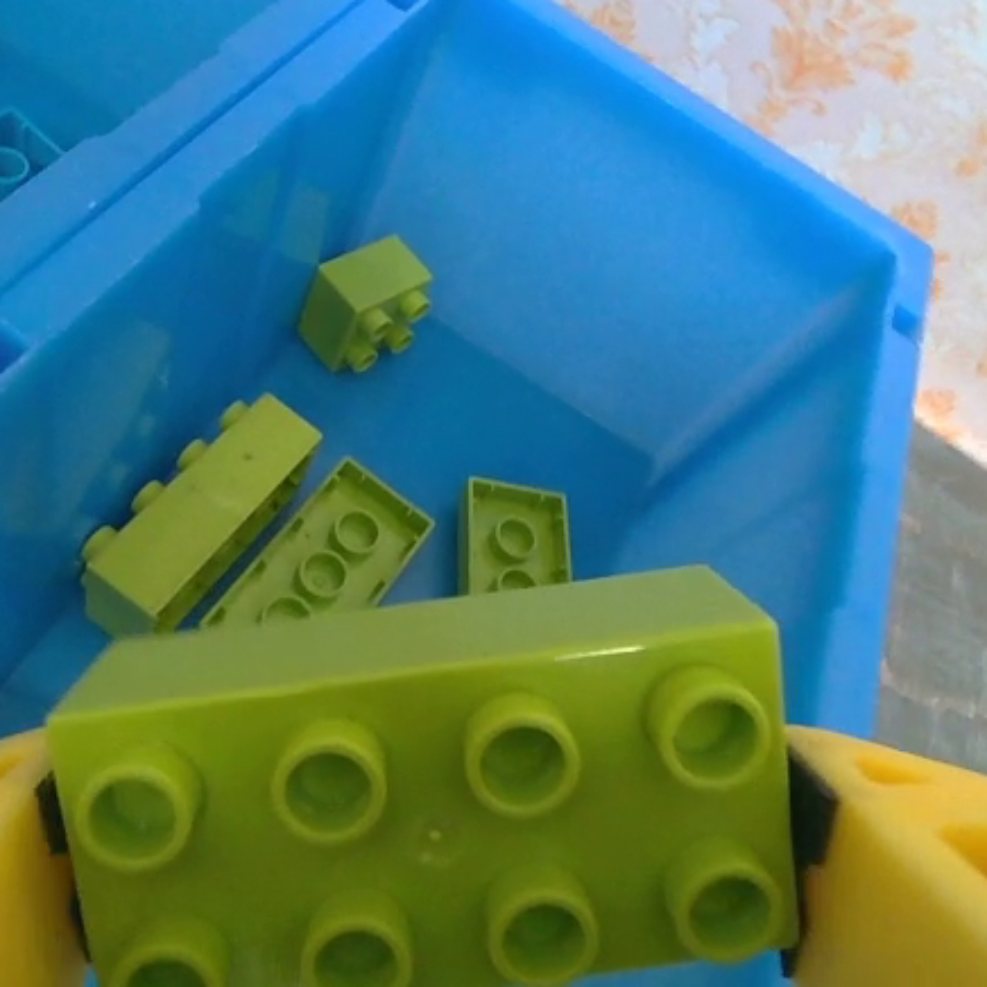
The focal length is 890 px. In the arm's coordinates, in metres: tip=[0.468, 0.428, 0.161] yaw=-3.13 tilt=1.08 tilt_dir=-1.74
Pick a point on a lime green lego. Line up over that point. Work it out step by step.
Lime green lego: pixel (428, 795)
Going straight down, the gripper lands at: (440, 769)
Gap right in the image ≈ -0.007 m
Gap up in the image ≈ -0.007 m
Image right, in the arm's axes = (cos(yaw), sin(yaw)) = (cos(-3.13), sin(-3.13)) = (-1.000, -0.012)
Image up, in the arm's axes = (-sin(yaw), cos(yaw)) = (0.012, -1.000)
Move = gap right × image right + gap up × image up = -0.007 × (-1.000, -0.012) + (-0.007) × (0.012, -1.000) = (0.007, 0.007) m
Target = tip + move = (0.468, 0.428) + (0.007, 0.007) = (0.475, 0.435) m
Distance to move = √(0.007² + 0.007²) = 0.010 m
Already lined up (within 0.02 m)? 0.010 < 0.02, so yes
